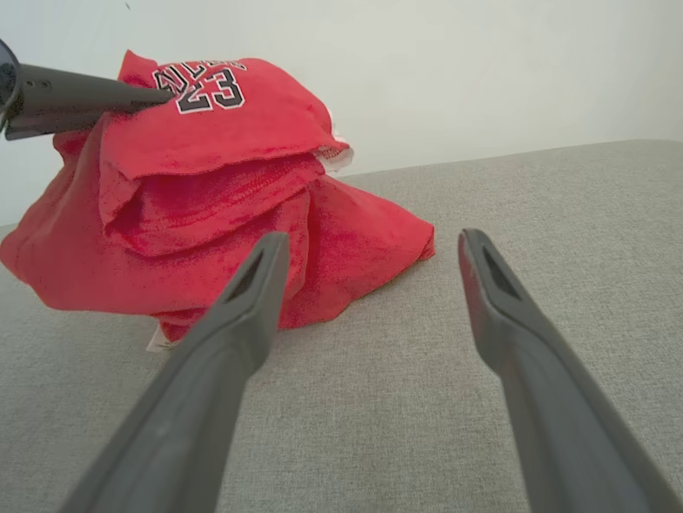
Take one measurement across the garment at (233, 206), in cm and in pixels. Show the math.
True size ≈ 15.4 cm
Edge pixels: (141, 313), (321, 105)
Size in the image = √((321 − 141)² + (313 − 105)²) = 275 px
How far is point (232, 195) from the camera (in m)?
0.224
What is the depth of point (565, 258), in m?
0.317
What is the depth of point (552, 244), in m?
0.334
